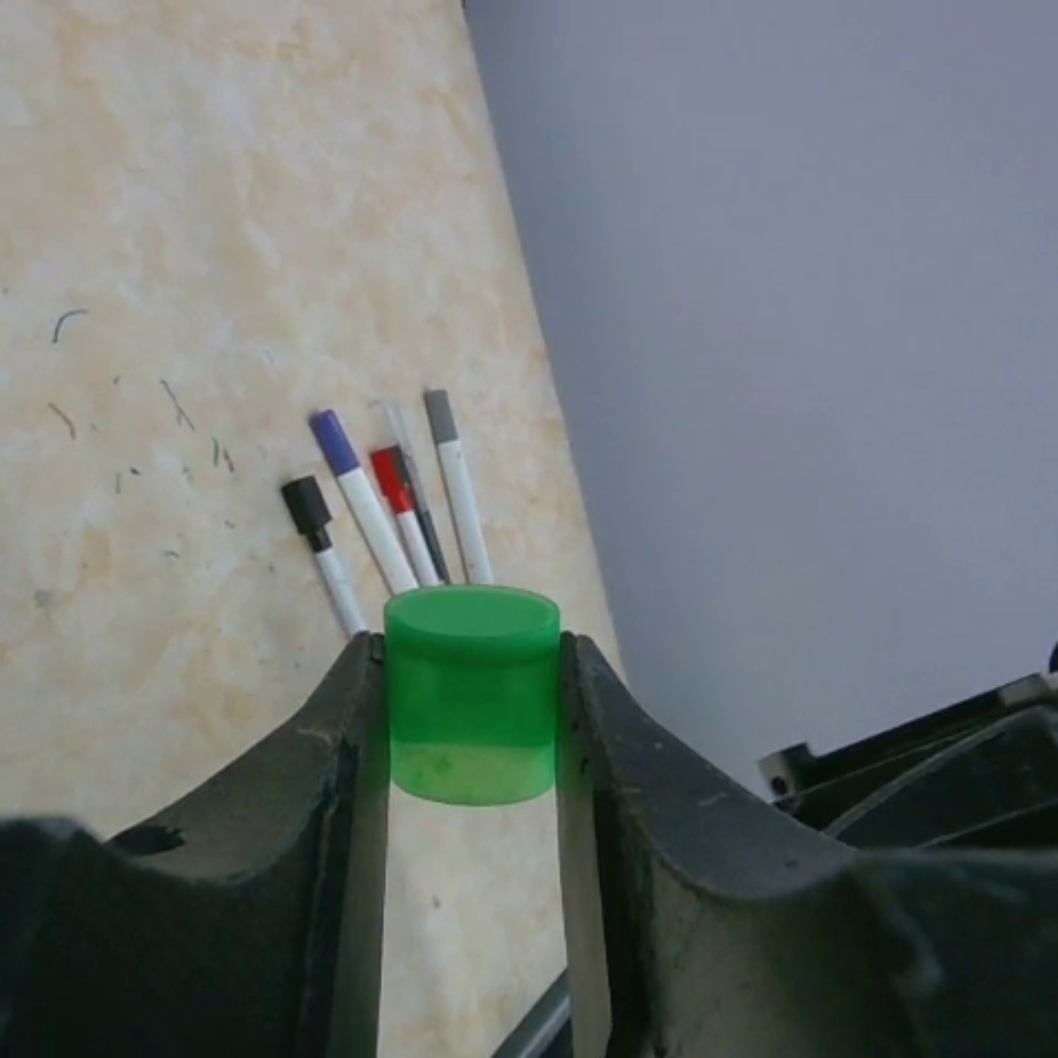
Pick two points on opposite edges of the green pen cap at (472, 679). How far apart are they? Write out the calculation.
Actual size: about 3.3 cm
Endpoints: (472, 585), (472, 805)
Apparent size = 805 - 585 = 220 px
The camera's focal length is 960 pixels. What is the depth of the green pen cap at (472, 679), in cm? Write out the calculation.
Distance from the camera = focal length * actual size / apparent size = 960 * 3.3 / 220 = 14.4 cm
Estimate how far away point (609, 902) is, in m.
0.08
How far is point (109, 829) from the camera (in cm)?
31.7
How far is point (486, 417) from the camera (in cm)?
60.4
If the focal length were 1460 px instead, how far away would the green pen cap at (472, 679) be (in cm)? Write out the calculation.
Distance from the camera = focal length * actual size / apparent size = 1460 * 3.3 / 220 = 21.9 cm
